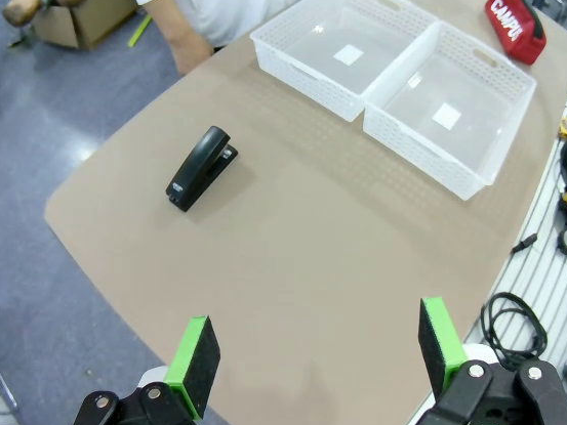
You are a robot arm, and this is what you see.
Is the distance from the camera to the surface at <100, 143> smaller than the distance from the camera to the surface at <553, 308>?
=> No
What distance is the stapler at <202, 167> from the camera at? No need to be exact.
=> 482 millimetres
What is the depth value of the surface at <171, 216>? No need to be exact.
=> 504 millimetres
Can you tell me which is farther away, the surface at <473, 206> or the surface at <45, 127>?
=> The surface at <45, 127>
